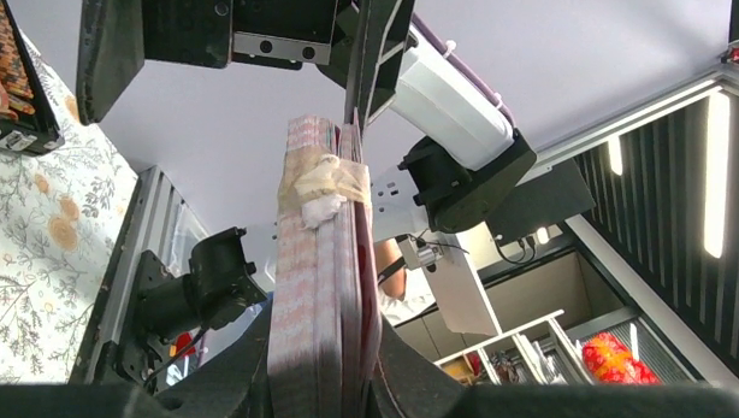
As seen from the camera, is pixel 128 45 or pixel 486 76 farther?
pixel 486 76

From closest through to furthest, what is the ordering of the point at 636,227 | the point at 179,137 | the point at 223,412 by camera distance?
1. the point at 223,412
2. the point at 179,137
3. the point at 636,227

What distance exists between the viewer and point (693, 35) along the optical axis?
903 millimetres

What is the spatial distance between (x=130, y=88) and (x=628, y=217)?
14.528ft

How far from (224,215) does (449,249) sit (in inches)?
21.52

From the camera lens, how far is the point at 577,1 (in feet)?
2.69

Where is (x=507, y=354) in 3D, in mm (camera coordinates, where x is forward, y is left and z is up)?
(4327, -1138, -1214)

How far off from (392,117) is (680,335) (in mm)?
4107

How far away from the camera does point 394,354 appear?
103 mm

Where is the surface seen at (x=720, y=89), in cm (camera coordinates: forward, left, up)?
(97.1, -62.1, 21.0)

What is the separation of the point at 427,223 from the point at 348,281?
0.44 m

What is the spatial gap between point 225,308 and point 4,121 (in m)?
0.27

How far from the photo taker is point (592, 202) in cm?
109.9

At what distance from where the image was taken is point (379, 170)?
2.972ft

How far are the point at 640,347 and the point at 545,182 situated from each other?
12.440 ft

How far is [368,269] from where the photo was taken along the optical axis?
11.1cm

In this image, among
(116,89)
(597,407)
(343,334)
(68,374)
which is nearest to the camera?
(597,407)

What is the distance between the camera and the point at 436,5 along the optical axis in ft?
2.55

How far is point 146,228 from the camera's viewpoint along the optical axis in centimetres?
68.1

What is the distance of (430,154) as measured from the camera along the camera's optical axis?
54.4cm

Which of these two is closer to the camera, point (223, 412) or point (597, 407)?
point (597, 407)

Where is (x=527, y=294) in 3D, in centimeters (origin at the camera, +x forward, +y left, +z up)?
(463.3, -138.5, -75.9)

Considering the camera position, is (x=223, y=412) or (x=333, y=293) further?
(x=333, y=293)
